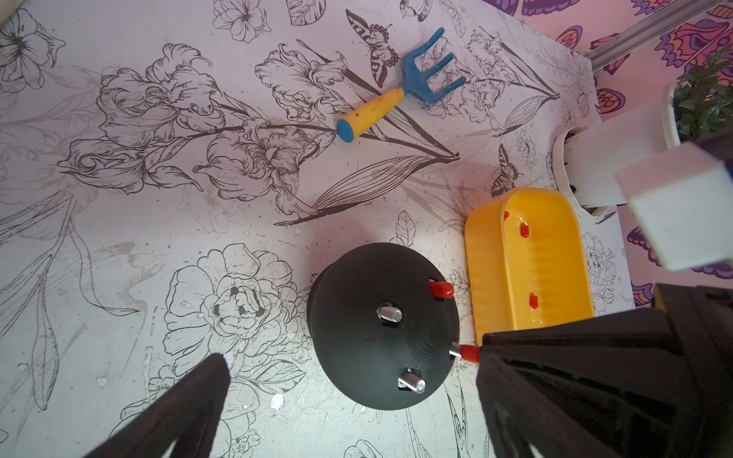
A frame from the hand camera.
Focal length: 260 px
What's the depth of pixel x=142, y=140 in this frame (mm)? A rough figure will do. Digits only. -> 211
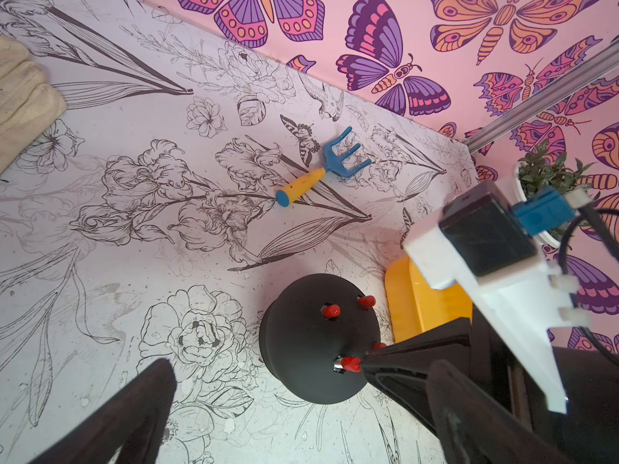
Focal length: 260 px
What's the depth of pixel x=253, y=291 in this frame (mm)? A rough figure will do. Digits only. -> 318
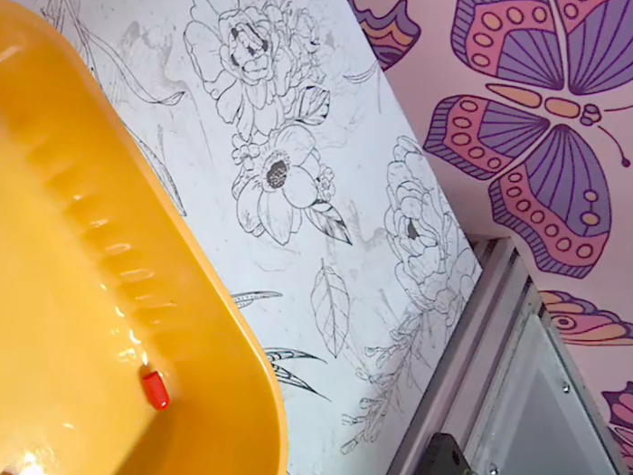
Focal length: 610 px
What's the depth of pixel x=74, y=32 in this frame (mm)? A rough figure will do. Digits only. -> 306
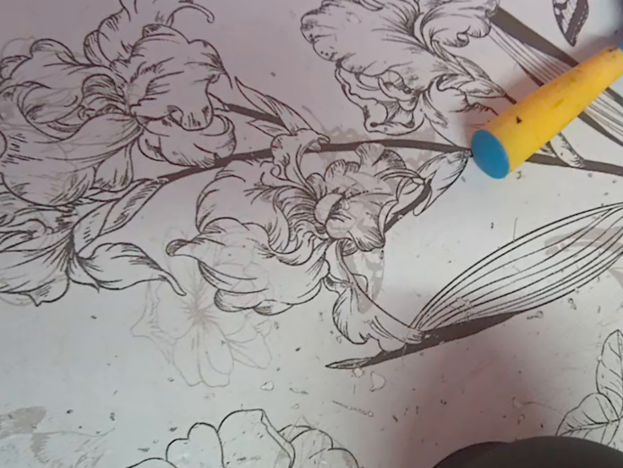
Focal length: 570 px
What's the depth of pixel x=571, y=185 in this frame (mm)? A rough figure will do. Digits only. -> 285
